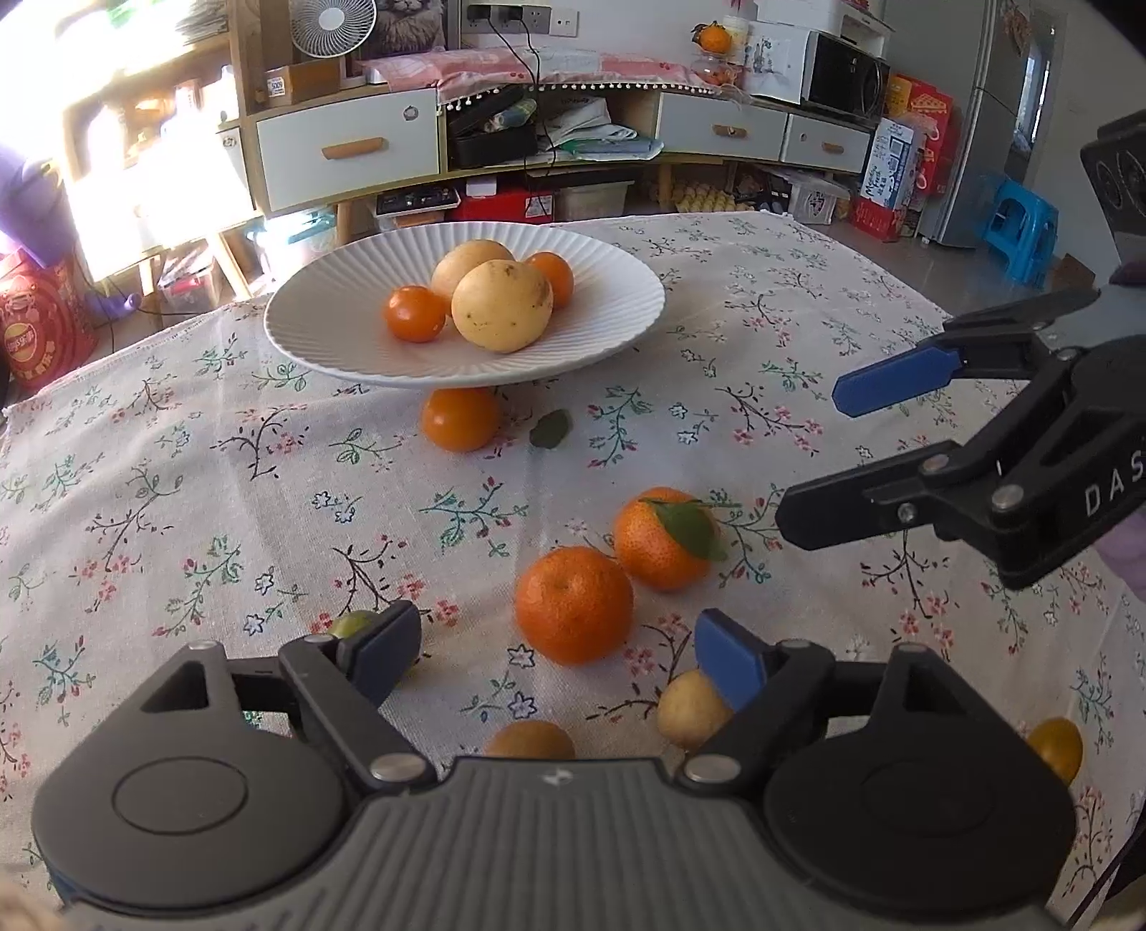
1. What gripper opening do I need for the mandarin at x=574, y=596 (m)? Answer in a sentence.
The span of the mandarin at x=574, y=596 from edge to edge is 0.036 m.
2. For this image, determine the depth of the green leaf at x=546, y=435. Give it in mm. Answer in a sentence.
From the viewpoint of this photo, the green leaf at x=546, y=435 is 247 mm away.
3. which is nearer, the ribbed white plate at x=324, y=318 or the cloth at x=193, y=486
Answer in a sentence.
From the camera's viewpoint, the closer of the ribbed white plate at x=324, y=318 and the cloth at x=193, y=486 is the cloth.
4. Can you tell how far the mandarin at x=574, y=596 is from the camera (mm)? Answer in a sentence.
The distance from the camera to the mandarin at x=574, y=596 is 157 mm.
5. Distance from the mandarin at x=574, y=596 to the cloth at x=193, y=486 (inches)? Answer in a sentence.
The cloth at x=193, y=486 and the mandarin at x=574, y=596 are 7.5 in apart.
